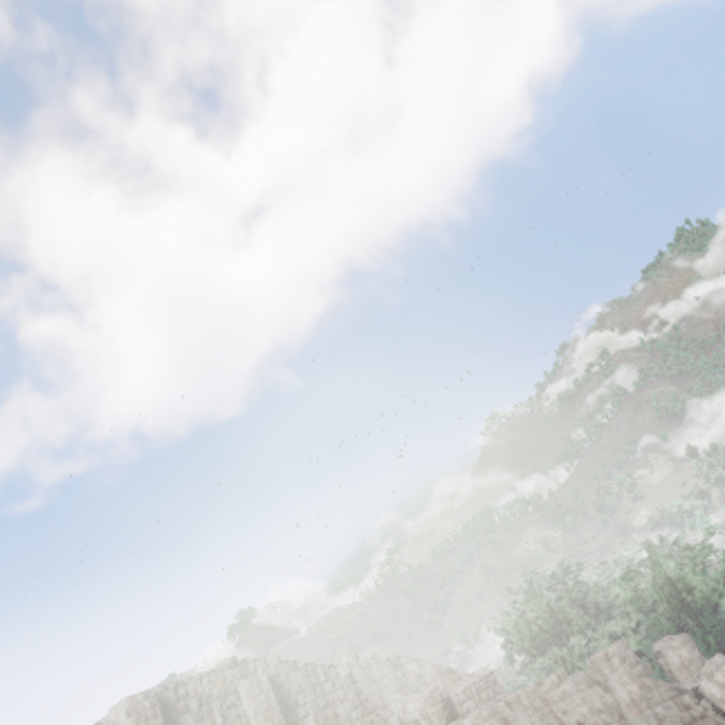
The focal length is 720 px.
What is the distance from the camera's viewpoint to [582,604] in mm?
48732

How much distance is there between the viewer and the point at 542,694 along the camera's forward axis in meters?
30.6

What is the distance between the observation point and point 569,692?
1175 inches

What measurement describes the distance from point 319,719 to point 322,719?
120mm

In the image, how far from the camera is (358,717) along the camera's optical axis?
31697mm

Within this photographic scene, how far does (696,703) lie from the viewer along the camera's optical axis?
87.8 feet

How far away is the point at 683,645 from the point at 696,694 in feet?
17.9

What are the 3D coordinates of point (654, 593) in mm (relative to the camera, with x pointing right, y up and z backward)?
(13143, -10738, -34372)

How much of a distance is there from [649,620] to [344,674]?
16014 mm

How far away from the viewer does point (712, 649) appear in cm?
3498

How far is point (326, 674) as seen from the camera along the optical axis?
32.0 meters

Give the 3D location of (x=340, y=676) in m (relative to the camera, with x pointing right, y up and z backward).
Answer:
(-1.22, -14.29, -32.44)

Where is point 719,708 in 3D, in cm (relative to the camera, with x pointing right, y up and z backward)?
(1206, -1197, -2591)

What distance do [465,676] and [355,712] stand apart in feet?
30.3

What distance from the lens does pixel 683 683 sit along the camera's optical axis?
31.3 meters

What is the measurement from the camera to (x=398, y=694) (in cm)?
4181
